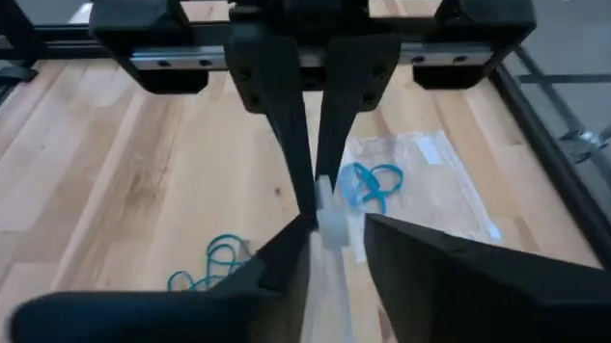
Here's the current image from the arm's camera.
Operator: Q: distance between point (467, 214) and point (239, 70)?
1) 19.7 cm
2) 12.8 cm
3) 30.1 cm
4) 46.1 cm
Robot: 3
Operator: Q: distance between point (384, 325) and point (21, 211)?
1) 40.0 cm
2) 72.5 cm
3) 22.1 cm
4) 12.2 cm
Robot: 1
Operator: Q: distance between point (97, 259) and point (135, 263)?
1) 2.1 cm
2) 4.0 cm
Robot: 2
